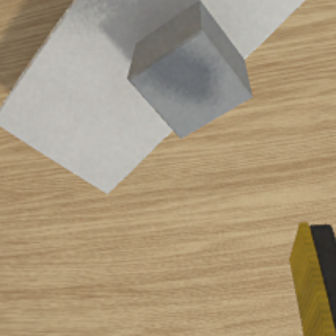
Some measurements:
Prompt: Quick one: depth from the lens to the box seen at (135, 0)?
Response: Approximately 16.9 centimetres.

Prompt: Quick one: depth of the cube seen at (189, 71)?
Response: Approximately 15.3 centimetres.

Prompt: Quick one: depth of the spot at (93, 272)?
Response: Approximately 33.2 centimetres.

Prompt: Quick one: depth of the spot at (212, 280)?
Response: Approximately 33.2 centimetres.

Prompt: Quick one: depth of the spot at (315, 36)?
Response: Approximately 21.3 centimetres.

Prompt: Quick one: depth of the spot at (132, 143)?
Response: Approximately 21.1 centimetres.

